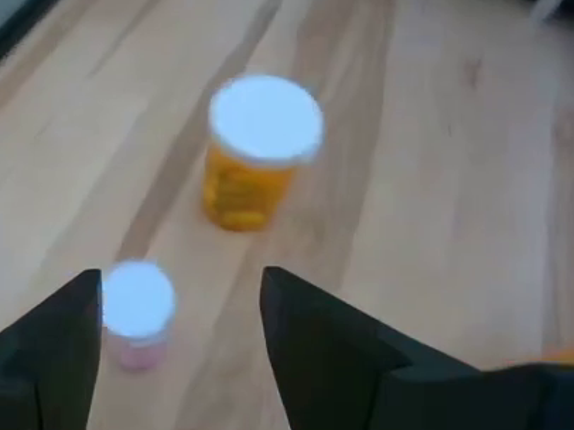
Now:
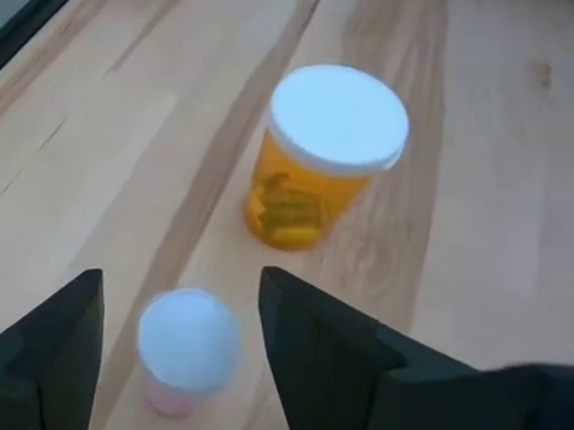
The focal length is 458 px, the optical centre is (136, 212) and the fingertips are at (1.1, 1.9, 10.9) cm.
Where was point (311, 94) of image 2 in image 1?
[245, 101]
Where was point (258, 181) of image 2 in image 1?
[211, 174]
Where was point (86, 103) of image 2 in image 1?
[68, 106]
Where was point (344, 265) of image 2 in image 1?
[286, 243]
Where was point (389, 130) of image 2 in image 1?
[303, 130]
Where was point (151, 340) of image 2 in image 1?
[111, 304]
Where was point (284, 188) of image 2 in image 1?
[235, 180]
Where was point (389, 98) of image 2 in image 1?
[306, 103]
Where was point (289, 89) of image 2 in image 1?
[227, 99]
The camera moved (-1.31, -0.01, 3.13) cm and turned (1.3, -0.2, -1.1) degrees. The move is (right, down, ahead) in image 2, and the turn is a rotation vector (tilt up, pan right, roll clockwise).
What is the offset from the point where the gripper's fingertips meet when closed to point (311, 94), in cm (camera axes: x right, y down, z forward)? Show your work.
Match in image 1: (245, 101)
Lens distortion: small
Without the rotation = (245, 101) rotated by (-1.3, 0.2, 1.1) degrees = (248, 114)
Disparity in x = 248 − 311 = -63 px
Pixels from centre = 248 − 136 = 112 px
Depth = (focal length × move right − pixels from centre × move ahead) / disparity = (458 × (-1.31) − 112 × 3.13) / (-63) = (-599.98 − 350.56) / (-63) = -950.54 / (-63) = 15.1 cm
Right of the camera = (x − centre x) × depth / focal length = (311 − 136) × 15.1 / 458 = 5.8 cm
Down from the camera = (y − centre y) × depth / focal length = (94 − 212) × 15.1 / 458 = -3.9 cm
From the fingertips = (right, down, depth) − fingertips = (5.8, -3.9, 15.1) − (1.1, 1.9, 10.9) = (4.7, -5.8, 4.2) cm
Between the fingers? no
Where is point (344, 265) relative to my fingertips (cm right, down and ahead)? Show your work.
Match in image 1: (286, 243)
Lens distortion: small
Without the rotation = (286, 243) rotated by (-1.3, 0.2, 1.1) degrees = (287, 256)
Disparity in x = 287 − 344 = -57 px
Pixels from centre = 287 − 136 = 151 px
Depth = (focal length × move right − pixels from centre × move ahead) / disparity = (458 × (-1.31) − 151 × 3.13) / (-57) = (-599.98 − 472.63) / (-57) = -1072.61 / (-57) = 18.8 cm
Right of the camera = (x − centre x) × depth / focal length = (344 − 136) × 18.8 / 458 = 8.5 cm
Down from the camera = (y − centre y) × depth / focal length = (265 − 212) × 18.8 / 458 = 2.2 cm
From the fingertips = (right, down, depth) − fingertips = (8.5, 2.2, 18.8) − (1.1, 1.9, 10.9) = (7.4, 0.3, 7.9) cm
Between the fingers? no
